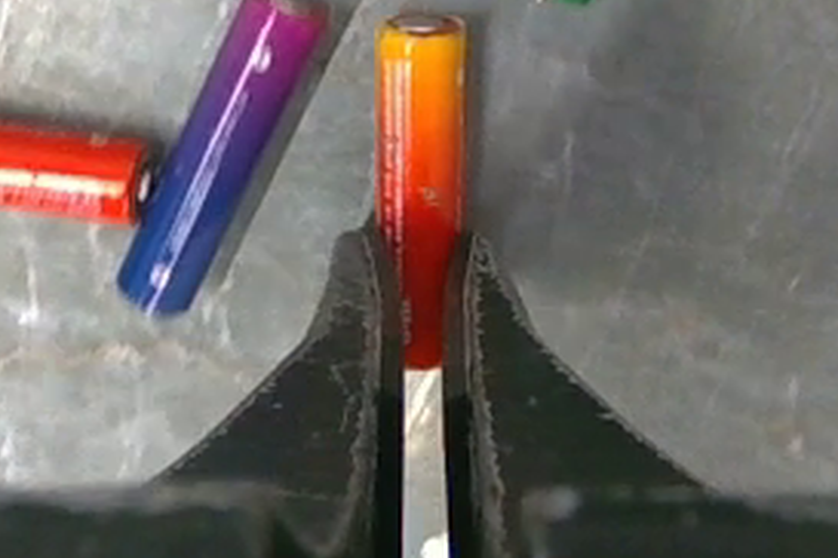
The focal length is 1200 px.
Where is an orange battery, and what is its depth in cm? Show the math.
Position in the image: (425, 50)
Opposite edges: (422, 16), (422, 369)
Apparent size = 369 - 16 = 353 px
Actual size: about 4.3 cm
Distance = focal length * actual size / apparent size = 1200 * 4.3 / 353 = 14.6 cm
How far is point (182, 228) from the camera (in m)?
0.145
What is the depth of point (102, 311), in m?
0.160
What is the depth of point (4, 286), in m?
0.160
